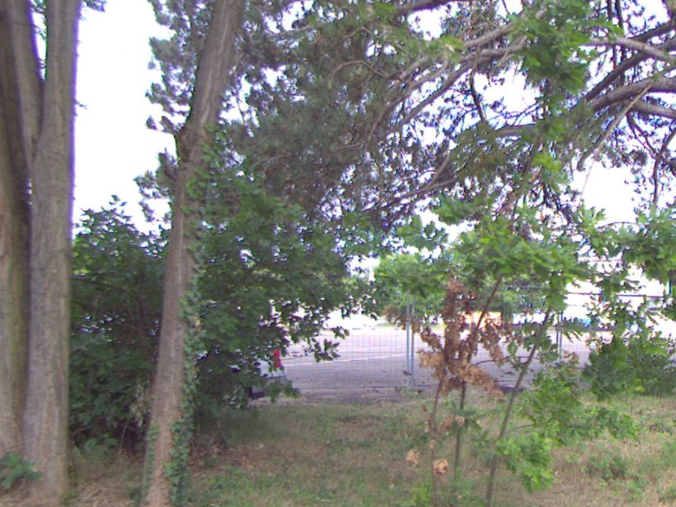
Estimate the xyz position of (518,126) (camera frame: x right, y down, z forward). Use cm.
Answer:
(95, -64, 423)

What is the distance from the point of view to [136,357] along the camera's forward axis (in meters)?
6.51

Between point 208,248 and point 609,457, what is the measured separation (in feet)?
12.2

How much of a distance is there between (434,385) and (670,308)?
148 centimetres

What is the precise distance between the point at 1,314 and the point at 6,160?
98 cm

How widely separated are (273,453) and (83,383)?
174 cm

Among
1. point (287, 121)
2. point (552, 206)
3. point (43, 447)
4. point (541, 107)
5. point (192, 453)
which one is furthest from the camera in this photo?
point (552, 206)

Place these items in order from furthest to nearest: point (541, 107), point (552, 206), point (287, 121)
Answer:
point (552, 206) > point (287, 121) > point (541, 107)

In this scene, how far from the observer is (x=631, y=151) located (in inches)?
667

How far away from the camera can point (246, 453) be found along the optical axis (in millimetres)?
7486

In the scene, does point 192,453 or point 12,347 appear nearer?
point 12,347

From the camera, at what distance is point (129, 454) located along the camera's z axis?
23.4 feet

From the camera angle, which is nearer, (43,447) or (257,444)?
(43,447)

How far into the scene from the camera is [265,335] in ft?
22.1

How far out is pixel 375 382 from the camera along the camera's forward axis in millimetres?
15679

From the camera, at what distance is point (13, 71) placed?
5.34m

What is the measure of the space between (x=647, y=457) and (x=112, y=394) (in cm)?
462

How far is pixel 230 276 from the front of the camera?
277 inches

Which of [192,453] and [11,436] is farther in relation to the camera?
[192,453]

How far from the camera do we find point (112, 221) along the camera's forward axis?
777 centimetres

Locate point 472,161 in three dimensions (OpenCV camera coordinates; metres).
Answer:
(2.26, -1.47, 13.35)

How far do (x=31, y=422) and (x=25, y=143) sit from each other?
165 cm

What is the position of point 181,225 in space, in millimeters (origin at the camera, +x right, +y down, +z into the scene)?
(-975, -163, 5315)
